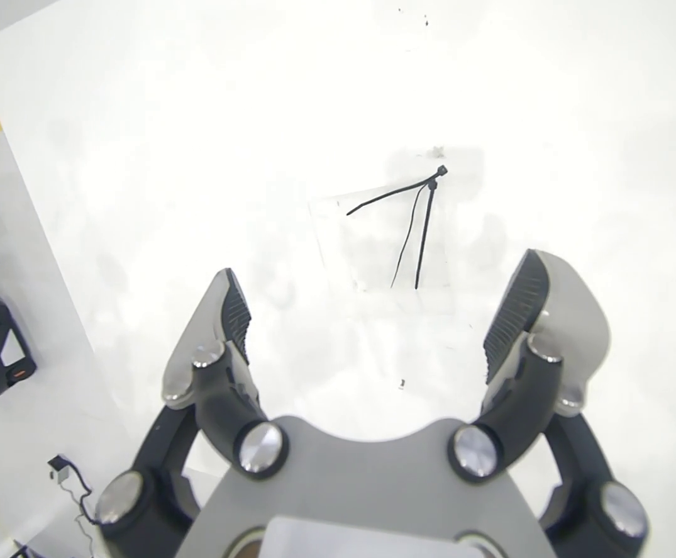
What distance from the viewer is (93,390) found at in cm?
218.3

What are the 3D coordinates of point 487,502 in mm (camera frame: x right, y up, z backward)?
(28, -41, -53)

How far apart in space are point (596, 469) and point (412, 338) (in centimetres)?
18.7

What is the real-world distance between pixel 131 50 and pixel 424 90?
277 millimetres

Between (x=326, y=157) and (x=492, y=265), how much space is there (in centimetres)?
15.7

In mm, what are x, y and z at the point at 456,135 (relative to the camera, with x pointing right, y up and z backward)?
(83, 101, -177)

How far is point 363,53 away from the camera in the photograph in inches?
7.19

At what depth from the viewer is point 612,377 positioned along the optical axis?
0.629ft

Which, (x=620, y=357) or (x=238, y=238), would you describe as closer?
(x=620, y=357)

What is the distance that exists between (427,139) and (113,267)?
403 mm

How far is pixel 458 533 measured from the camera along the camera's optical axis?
2.01 inches

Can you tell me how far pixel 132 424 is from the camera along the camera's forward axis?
491 millimetres

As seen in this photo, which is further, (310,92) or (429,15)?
(310,92)

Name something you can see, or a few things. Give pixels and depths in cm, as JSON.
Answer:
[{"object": "white table", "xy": [133, 97], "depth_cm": 28.1}]

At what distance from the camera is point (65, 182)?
36.8 centimetres

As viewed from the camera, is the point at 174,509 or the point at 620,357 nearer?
the point at 174,509

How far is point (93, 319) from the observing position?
0.443 meters

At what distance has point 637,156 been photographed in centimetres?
14.1
